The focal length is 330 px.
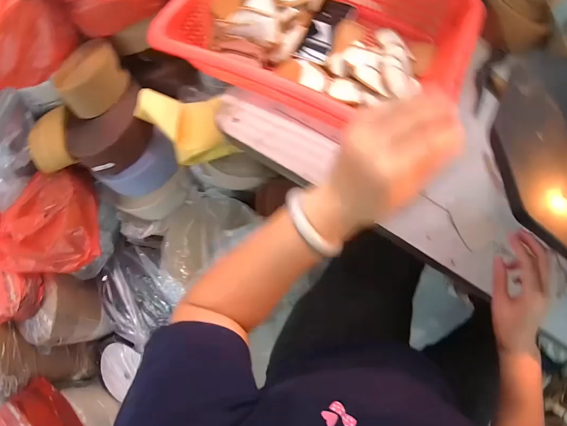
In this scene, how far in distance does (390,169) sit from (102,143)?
0.67 metres

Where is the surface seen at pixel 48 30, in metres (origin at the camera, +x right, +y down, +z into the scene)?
(-0.550, -0.404, 0.524)

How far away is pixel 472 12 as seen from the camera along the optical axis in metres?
0.33

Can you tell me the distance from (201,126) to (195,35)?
0.687 ft

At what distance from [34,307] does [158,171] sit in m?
0.59

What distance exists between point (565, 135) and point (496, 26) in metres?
0.32

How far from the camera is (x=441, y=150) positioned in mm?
251

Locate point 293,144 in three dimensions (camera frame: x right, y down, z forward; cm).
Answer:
(1.4, -9.5, 44.8)

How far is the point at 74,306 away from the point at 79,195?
0.40 metres

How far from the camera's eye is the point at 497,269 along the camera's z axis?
0.34 meters

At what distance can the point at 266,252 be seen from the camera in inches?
12.72

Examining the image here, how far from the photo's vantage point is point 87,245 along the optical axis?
0.78 meters

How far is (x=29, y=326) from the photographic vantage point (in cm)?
74.8

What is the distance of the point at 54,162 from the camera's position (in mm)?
679

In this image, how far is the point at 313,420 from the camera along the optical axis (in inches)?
8.44

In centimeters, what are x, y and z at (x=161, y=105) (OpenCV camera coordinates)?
(-24.8, -21.3, 60.7)

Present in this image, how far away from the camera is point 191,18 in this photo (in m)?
0.42
